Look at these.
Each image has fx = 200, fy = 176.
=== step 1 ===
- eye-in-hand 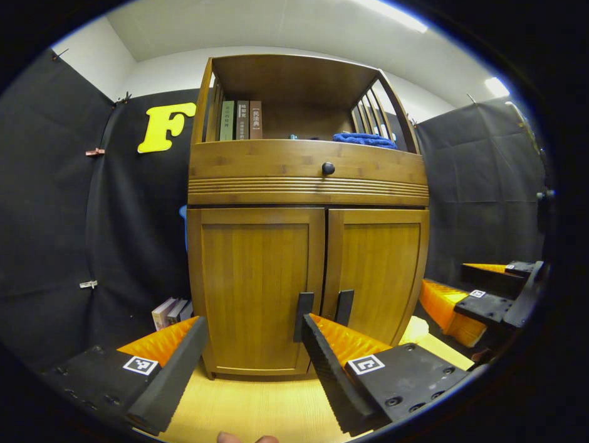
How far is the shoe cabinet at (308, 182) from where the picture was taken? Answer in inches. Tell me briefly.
Somewhere near 15.6 in.

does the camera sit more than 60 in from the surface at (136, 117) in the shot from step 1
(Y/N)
N

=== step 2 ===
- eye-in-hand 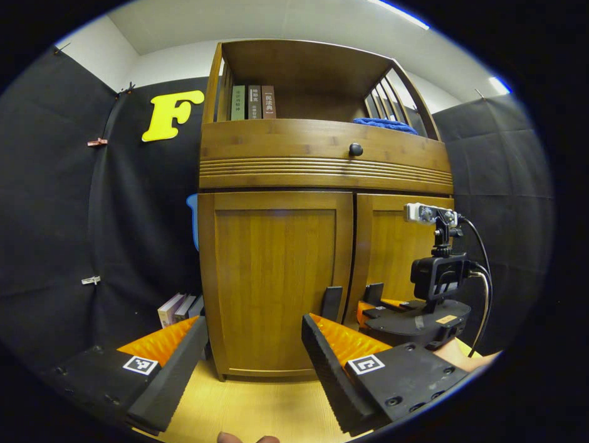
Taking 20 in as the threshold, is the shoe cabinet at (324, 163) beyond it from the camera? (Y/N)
N

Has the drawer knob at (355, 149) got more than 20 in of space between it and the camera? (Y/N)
N

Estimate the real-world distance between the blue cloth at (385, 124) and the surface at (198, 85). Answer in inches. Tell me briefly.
They're about 37.1 in apart.

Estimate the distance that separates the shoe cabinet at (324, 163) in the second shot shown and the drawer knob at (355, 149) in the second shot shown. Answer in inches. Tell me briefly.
They're about 2.7 in apart.

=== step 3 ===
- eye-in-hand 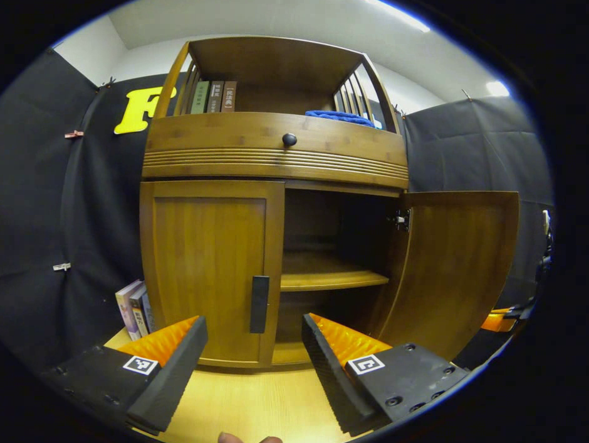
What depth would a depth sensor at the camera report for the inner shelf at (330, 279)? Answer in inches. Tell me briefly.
16.7 in from the camera.

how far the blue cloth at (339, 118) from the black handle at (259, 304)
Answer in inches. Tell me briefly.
I'd say 20.7 in.

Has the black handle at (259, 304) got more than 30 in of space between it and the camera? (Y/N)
N

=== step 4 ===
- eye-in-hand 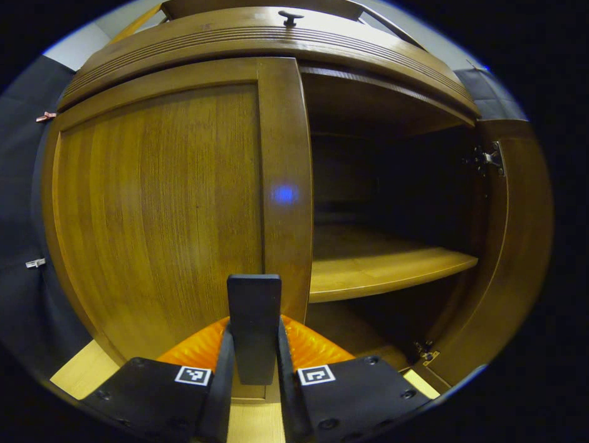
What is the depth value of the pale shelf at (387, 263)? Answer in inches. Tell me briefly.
It's 8.3 in away.

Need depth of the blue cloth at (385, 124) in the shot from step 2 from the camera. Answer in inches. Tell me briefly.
I'd estimate 17.5 in.

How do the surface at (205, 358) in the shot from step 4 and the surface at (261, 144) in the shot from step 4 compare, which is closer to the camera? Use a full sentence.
The nearer one is the surface at (205, 358) in the shot from step 4.

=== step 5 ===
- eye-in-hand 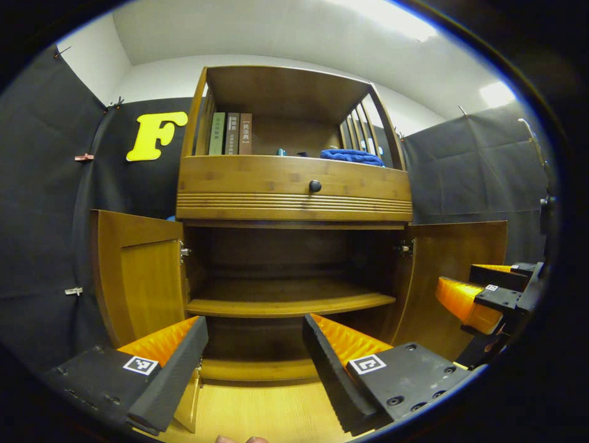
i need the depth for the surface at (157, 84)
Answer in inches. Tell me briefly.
It's roughly 30.9 in from the lens.

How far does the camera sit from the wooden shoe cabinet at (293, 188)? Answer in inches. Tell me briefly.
The wooden shoe cabinet at (293, 188) sits about 16.3 in away.

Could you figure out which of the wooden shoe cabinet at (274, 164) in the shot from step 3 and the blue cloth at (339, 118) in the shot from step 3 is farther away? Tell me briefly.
The blue cloth lies farther out.

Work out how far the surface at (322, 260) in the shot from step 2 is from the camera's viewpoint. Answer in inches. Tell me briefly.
Somewhere near 14.5 in.

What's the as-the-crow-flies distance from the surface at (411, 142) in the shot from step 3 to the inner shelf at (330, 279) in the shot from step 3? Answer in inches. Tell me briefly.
The distance is about 49.5 in.

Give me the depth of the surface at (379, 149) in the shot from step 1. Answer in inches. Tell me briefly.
About 16.3 in from the camera.

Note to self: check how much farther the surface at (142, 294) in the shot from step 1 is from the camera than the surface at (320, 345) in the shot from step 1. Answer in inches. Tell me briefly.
Estimated 24.4 in.

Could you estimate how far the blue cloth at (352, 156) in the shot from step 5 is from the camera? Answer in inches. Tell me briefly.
The depth is 20.7 in.

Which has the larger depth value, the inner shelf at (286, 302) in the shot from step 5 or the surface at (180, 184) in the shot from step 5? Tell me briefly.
the inner shelf at (286, 302) in the shot from step 5

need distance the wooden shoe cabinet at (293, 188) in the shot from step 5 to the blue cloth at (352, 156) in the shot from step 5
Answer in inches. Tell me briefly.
Best guess: 9.5 in.

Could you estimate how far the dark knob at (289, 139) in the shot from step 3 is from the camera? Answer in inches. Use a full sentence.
The camera is 13.2 in from the dark knob at (289, 139) in the shot from step 3.

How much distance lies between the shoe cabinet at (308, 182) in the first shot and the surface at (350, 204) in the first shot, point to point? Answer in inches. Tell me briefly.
It's about 3.9 in.

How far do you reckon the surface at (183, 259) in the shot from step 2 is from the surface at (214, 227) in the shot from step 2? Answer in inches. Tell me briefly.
They're about 22.0 in apart.

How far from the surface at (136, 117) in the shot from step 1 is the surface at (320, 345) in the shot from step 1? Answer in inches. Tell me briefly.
The distance is about 50.2 in.

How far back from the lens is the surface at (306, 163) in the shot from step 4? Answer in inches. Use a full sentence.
The camera is 5.3 in from the surface at (306, 163) in the shot from step 4.

